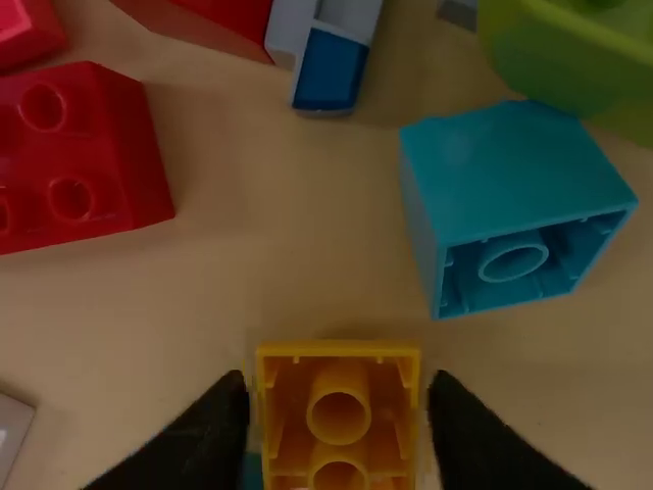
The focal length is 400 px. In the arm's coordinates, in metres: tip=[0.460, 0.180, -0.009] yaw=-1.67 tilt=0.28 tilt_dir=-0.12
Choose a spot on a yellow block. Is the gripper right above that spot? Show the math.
Yellow block: pixel (339, 350)
Where the gripper would land: (337, 393)
Gap right in the picture: about 0.000 m
Gap up in the picture: about 0.016 m
Picture right, in the arm's axes = (cos(yaw), sin(yaw)) = (cos(-1.67), sin(-1.67)) = (-0.099, -0.995)
Picture up, in the arm's axes = (-sin(yaw), cos(yaw)) = (0.995, -0.099)
Move = gap right * picture right + gap up * picture up = 0.000 * (-0.099, -0.995) + 0.016 * (0.995, -0.099) = (0.016, -0.002) m
Target = tip + move = (0.460, 0.180) + (0.016, -0.002) = (0.476, 0.178) m
Length of the move = sqrt(0.016^2 + (-0.002)^2) = 0.016 m
Lined up (within 0.02 m)? 0.016 < 0.02, so yes
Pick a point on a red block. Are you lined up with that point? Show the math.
Red block: pixel (97, 153)
Where the gripper would land: (337, 393)
Gap right in the picture: about -0.047 m
Gap up in the picture: about 0.056 m
Picture right, in the arm's axes = (cos(yaw), sin(yaw)) = (cos(-1.67), sin(-1.67)) = (-0.099, -0.995)
Picture up, in the arm's axes = (-sin(yaw), cos(yaw)) = (0.995, -0.099)
Move = gap right * picture right + gap up * picture up = -0.047 * (-0.099, -0.995) + 0.056 * (0.995, -0.099) = (0.060, 0.041) m
Target = tip + move = (0.460, 0.180) + (0.060, 0.041) = (0.520, 0.221) m
Length of the move = sqrt(0.060^2 + 0.041^2) = 0.073 m
Lined up (within 0.02 m)? 0.073 >= 0.02, so no
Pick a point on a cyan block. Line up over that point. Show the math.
Cyan block: pixel (515, 168)
Where the gripper would land: (337, 393)
Gap right in the picture: about 0.031 m
Gap up in the picture: about 0.051 m
Picture right, in the arm's axes = (cos(yaw), sin(yaw)) = (cos(-1.67), sin(-1.67)) = (-0.099, -0.995)
Picture up, in the arm's axes = (-sin(yaw), cos(yaw)) = (0.995, -0.099)
Move = gap right * picture right + gap up * picture up = 0.031 * (-0.099, -0.995) + 0.051 * (0.995, -0.099) = (0.048, -0.036) m
Target = tip + move = (0.460, 0.180) + (0.048, -0.036) = (0.508, 0.144) m
Length of the move = sqrt(0.048^2 + (-0.036)^2) = 0.060 m
Lined up to begin with (within 0.02 m)? 0.060 >= 0.02, so no
